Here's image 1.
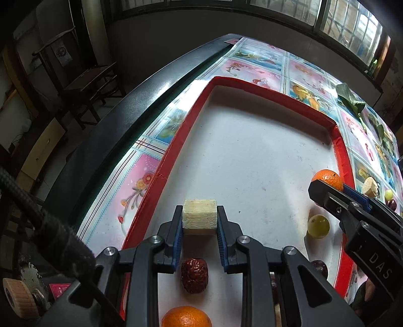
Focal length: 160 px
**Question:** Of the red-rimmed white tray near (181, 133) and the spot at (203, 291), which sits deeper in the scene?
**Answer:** The red-rimmed white tray near (181, 133)

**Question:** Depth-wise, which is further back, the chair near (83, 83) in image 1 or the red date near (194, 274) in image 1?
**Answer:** The chair

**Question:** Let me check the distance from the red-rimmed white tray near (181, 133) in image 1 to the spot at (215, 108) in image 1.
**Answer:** Around 7.2 centimetres

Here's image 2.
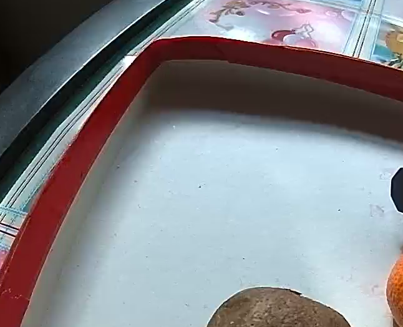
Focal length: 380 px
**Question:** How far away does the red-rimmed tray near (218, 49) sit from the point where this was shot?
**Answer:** Around 21.2 centimetres

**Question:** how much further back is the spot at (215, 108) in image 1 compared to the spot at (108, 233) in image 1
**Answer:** Around 6.8 centimetres

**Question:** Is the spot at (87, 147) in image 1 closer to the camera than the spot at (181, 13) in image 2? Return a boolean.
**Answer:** True

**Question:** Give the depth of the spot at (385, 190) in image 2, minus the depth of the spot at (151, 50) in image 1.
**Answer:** -91.4 centimetres

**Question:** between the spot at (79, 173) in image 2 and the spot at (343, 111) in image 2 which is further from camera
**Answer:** The spot at (343, 111) in image 2

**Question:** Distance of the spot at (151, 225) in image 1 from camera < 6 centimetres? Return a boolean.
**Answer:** False

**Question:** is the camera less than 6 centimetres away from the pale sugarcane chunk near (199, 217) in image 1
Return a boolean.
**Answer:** False

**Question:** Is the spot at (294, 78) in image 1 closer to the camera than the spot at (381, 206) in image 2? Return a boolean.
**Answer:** False

